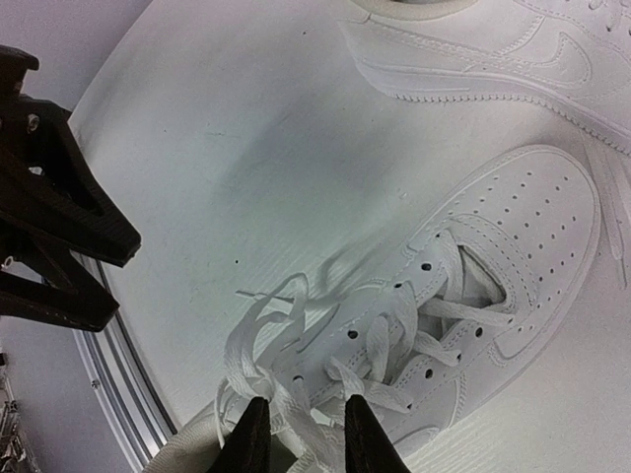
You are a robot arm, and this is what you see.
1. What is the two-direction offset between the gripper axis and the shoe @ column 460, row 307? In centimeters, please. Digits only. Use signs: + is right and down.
5.4, -1.2
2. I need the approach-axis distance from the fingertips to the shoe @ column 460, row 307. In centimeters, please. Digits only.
3.1
